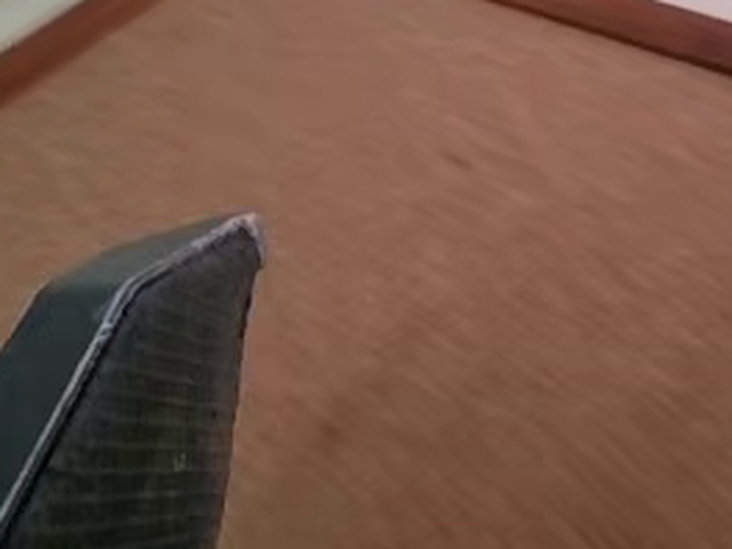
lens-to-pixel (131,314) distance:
0.077m
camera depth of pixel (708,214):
0.213m
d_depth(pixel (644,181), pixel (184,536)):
0.140m
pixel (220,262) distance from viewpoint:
0.094m
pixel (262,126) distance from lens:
0.265m
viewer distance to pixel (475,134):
0.246m
